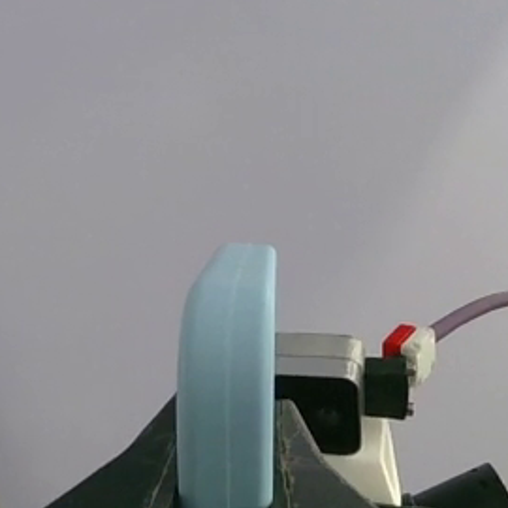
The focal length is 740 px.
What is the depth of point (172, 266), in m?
0.876
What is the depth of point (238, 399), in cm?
9.2
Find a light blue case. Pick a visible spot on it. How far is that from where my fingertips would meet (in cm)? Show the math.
Where the fingertips would meet: at (236, 411), depth ≈ 14.9 cm
Light blue case: at (224, 356), depth ≈ 9.4 cm
Ahead = object depth - fingertip depth = 9.4 - 14.9 = -5.5 cm
Right of the fingertips ≈ 0.0 cm
Down from the fingertips ≈ -1.3 cm
Straight-line distance = sqrt(ahead^2 + right^2 + down^2) = sqrt((-5.5)^2 + 0.0^2 + (-1.3)^2) = 5.7 cm
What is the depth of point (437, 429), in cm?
87.1
